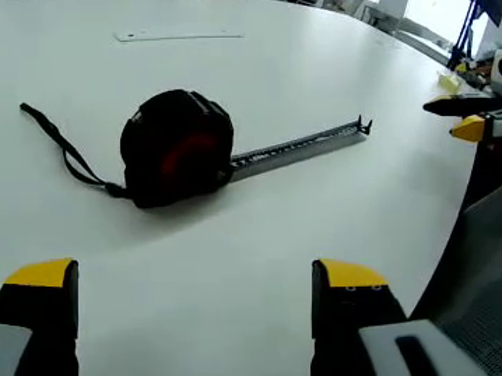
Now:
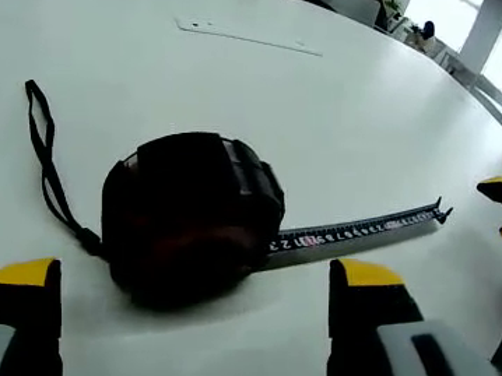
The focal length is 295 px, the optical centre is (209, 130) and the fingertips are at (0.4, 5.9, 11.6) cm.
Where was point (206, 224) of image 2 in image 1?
[191, 135]
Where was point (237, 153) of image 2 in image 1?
[198, 97]
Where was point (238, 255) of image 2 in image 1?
[212, 160]
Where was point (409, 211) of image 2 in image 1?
[335, 129]
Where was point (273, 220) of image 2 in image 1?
[229, 130]
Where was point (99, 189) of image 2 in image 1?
[117, 147]
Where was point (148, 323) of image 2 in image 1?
[159, 232]
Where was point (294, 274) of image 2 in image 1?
[254, 182]
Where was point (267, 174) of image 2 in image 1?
[219, 106]
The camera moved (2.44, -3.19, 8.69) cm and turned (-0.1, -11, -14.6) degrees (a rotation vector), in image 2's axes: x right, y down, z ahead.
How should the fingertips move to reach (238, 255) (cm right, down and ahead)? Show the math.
In image 1: (212, 160)
Lens distortion: too large to triangulate
Estimated depth ≈ 12.7 cm
Right of the camera ≈ 1.3 cm
Down from the camera ≈ 5.8 cm
From the fingertips = (right, down, depth) − fingertips = (1.3, 5.8, 12.7) − (0.4, 5.9, 11.6) = (0.9, -0.1, 1.1) cm
Is that point where the fingertips would close? maybe
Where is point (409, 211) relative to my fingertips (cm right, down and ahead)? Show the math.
In image 1: (335, 129)
Lens distortion: too large to triangulate
Estimated depth ≈ 23.2 cm
Right of the camera ≈ 19.5 cm
Down from the camera ≈ 8.0 cm
From the fingertips = (right, down, depth) − fingertips = (19.5, 8.0, 23.2) − (0.4, 5.9, 11.6) = (19.1, 2.1, 11.6) cm
Is that point where the fingertips would close? no
